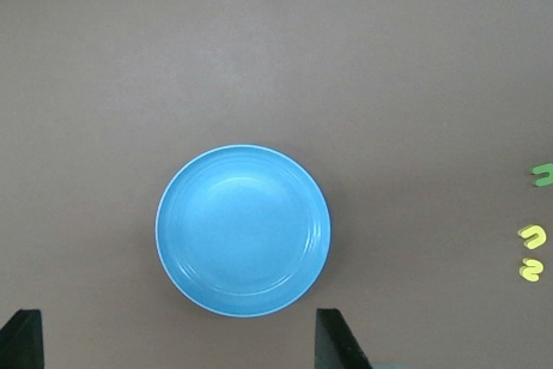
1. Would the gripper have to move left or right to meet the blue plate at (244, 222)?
right
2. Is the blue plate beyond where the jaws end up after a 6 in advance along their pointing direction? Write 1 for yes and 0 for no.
1
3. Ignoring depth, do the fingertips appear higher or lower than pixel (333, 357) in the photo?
higher
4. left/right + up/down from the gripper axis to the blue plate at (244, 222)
right by 2.0 in and down by 2.4 in
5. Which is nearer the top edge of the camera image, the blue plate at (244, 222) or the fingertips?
the blue plate at (244, 222)
